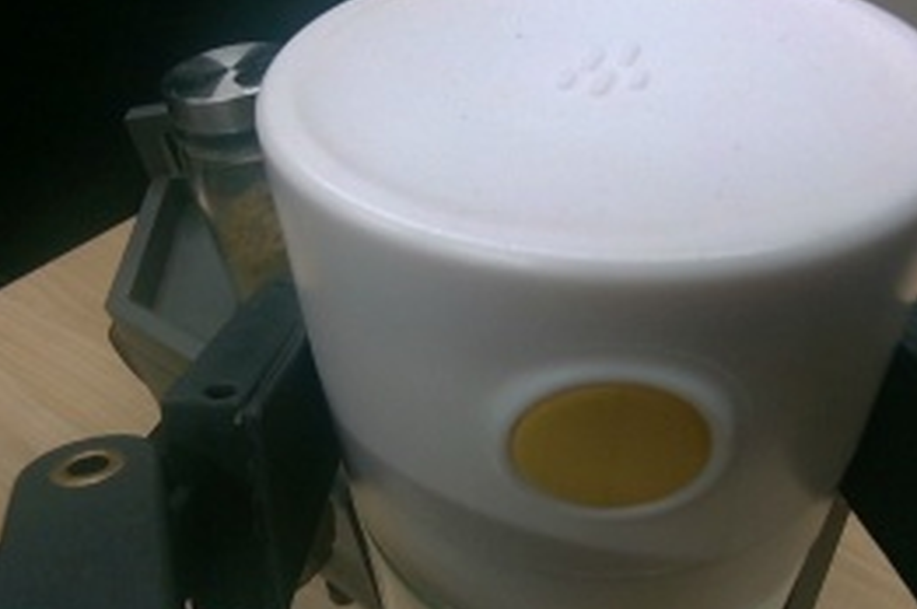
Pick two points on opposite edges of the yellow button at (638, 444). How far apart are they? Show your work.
Physical size ≈ 1.5 cm
Edges: (512, 444), (708, 444)
Size in pixels = 708 - 512 = 196 px
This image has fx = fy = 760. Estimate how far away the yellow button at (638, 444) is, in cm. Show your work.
Depth = focal length * physical size / size in pixels = 760 * 1.5 / 196 = 5.8 cm
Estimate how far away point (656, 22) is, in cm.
7.1
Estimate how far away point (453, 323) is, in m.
0.053
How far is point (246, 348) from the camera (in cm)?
7.8
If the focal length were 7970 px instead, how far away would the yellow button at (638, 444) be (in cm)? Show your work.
Depth = focal length * physical size / size in pixels = 7970 * 1.5 / 196 = 61.0 cm
